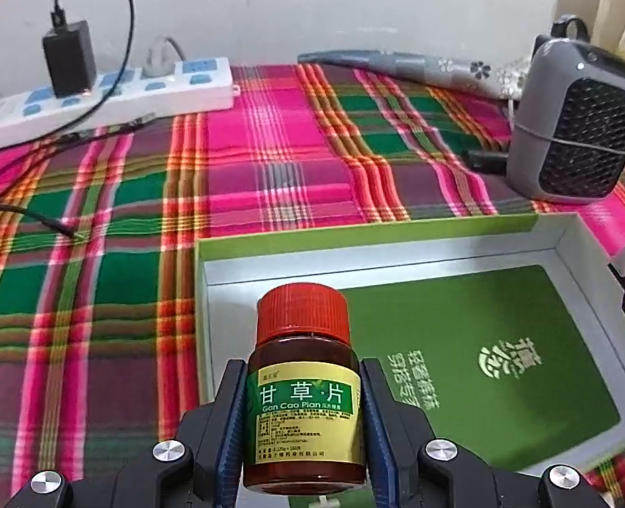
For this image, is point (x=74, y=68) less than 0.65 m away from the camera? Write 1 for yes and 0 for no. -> 1
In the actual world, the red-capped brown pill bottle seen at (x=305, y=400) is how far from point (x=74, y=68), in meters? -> 0.36
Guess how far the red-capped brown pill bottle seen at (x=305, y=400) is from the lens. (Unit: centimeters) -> 9
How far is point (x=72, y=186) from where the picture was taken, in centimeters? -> 27
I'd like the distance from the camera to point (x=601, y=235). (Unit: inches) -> 11
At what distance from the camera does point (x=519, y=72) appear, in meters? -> 0.40
